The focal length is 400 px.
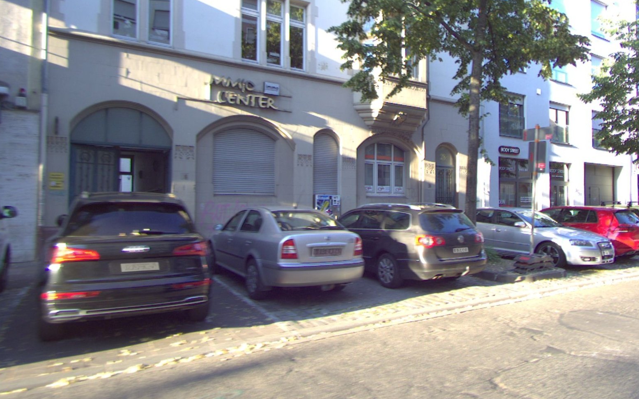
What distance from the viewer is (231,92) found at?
11914 mm

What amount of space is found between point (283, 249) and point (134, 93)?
23.7 feet

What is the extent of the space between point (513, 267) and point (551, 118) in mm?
15046

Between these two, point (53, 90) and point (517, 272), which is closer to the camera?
point (517, 272)

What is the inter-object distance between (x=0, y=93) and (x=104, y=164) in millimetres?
2606

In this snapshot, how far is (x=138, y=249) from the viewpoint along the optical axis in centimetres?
442

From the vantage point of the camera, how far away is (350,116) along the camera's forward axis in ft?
45.7

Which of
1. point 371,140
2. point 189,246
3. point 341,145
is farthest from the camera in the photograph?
point 371,140

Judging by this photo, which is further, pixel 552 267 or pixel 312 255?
pixel 552 267

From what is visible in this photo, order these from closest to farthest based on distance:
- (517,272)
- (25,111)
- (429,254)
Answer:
(429,254)
(517,272)
(25,111)

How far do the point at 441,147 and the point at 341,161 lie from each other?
5397mm

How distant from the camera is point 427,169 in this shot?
51.5ft

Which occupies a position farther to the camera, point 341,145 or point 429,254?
point 341,145

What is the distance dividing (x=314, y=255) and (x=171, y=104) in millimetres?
7290

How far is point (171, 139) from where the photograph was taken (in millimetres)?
11154

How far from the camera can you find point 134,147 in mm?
12224

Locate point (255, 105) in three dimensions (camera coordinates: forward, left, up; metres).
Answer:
(12.23, 1.94, 2.75)

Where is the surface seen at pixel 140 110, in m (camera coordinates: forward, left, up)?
(10.93, 4.80, 2.32)

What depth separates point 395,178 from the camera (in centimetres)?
1596

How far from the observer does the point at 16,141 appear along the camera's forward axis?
30.9 ft

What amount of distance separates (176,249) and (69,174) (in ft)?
23.8

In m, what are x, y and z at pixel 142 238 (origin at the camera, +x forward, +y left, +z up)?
(4.50, 1.95, -0.41)

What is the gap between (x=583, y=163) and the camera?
22.1m
